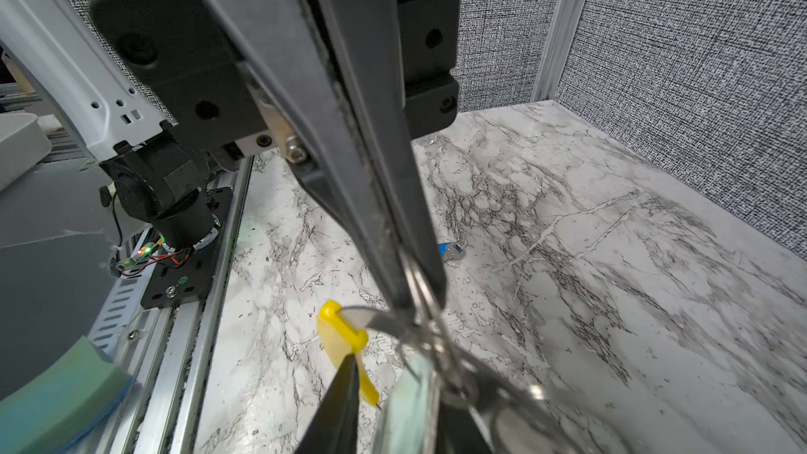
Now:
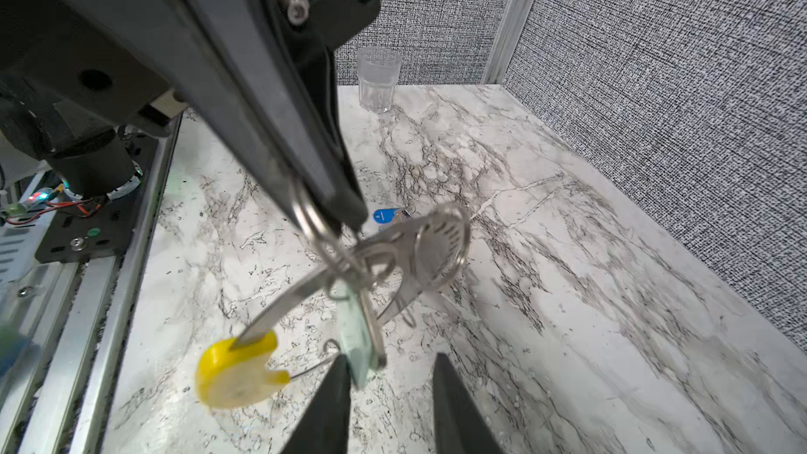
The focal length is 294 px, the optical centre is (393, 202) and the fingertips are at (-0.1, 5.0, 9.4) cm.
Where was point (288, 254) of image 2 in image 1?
[344, 295]
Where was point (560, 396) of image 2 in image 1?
out of view
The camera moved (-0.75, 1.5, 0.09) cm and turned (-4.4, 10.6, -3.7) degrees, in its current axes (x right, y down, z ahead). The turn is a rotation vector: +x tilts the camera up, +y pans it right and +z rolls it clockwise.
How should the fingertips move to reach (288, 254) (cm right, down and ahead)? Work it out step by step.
Match in image 1: (344, 295)
Lens distortion: small, but non-square pixels can throw off triangulation
Depth by eye ~ 33.4 cm
Right of the camera ~ -11.9 cm
Down from the camera ~ 5.6 cm
Offset = (right, down, depth) - fingertips = (-11.9, 5.6, 33.4) - (-0.1, 5.0, 9.4) = (-11.8, 0.6, 24.0) cm
Would the fingertips close on that exact spot? no
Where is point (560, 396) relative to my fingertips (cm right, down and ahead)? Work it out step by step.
Match in image 1: out of view, so can't triangulate
Depth by eye ~ 27.6 cm
Right of the camera ~ 15.7 cm
Down from the camera ~ 17.1 cm
Offset = (right, down, depth) - fingertips = (15.7, 17.1, 27.6) - (-0.1, 5.0, 9.4) = (15.8, 12.1, 18.2) cm
Would the fingertips close on that exact spot? no
